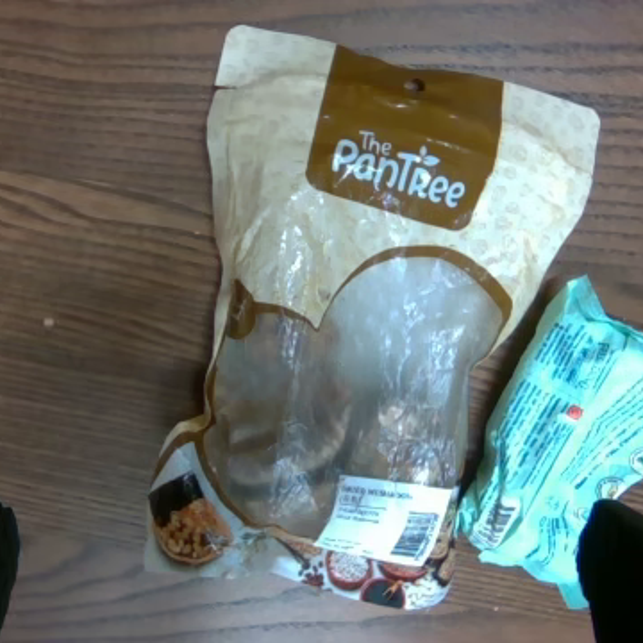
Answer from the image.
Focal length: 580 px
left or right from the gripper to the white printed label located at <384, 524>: right
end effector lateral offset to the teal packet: 0.124 m to the right
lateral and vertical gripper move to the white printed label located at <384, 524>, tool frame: 0.038 m to the right / 0.101 m down
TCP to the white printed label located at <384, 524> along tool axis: 0.100 m
